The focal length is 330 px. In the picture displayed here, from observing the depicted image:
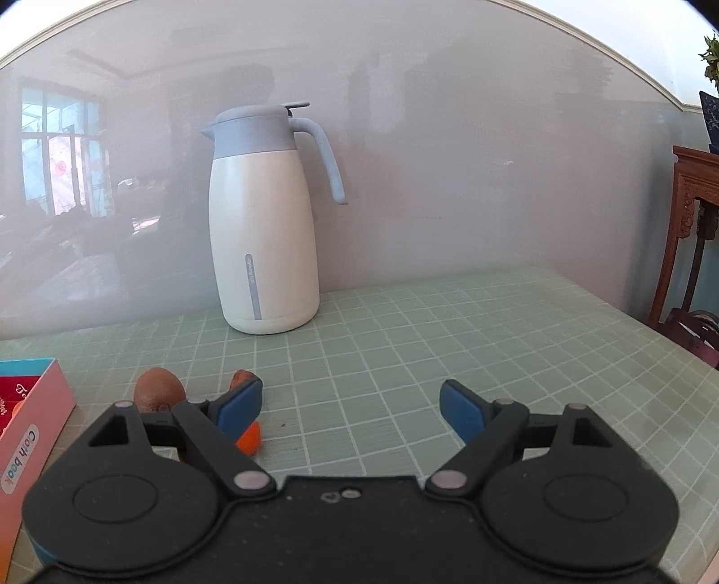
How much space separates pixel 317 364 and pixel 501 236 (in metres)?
0.41

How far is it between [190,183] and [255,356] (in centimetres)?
26.2

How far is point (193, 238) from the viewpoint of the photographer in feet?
1.42

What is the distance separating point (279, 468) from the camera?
21.1cm

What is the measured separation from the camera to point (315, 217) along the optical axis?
1.521ft

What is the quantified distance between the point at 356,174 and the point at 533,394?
364mm

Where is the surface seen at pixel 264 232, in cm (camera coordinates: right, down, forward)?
(-9.3, -7.6, 33.8)

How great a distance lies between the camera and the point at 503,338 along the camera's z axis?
1.161ft

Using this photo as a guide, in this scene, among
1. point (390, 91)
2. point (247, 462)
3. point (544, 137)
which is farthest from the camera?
point (544, 137)

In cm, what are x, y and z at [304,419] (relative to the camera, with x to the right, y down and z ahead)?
(-3.9, 9.2, 25.8)

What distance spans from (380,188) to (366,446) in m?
0.36

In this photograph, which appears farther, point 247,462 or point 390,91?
point 390,91

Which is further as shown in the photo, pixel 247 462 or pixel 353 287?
pixel 353 287

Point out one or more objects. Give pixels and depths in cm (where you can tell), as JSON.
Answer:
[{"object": "wooden stand", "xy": [685, 213]}, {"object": "green checked table", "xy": [450, 342], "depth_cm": 35.6}, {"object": "kiwi", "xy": [158, 395], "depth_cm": 22.5}]

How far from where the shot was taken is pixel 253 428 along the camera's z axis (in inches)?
8.54

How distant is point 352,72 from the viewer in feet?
1.29

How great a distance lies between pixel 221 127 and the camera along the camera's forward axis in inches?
12.04

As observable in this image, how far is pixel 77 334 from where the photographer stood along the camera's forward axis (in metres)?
0.38
